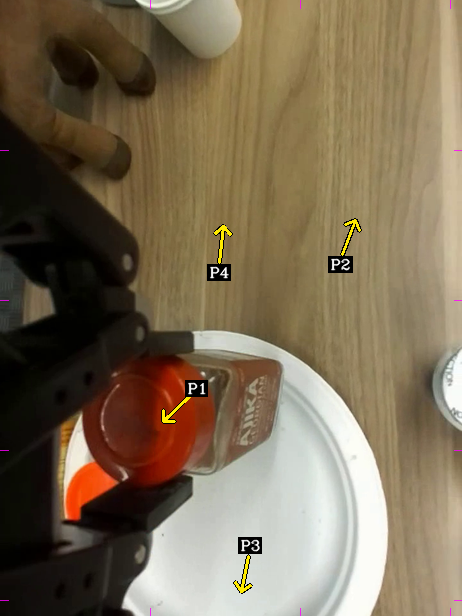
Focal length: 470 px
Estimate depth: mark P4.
33.3 cm
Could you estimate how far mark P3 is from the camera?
28.8 cm
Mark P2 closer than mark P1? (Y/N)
N
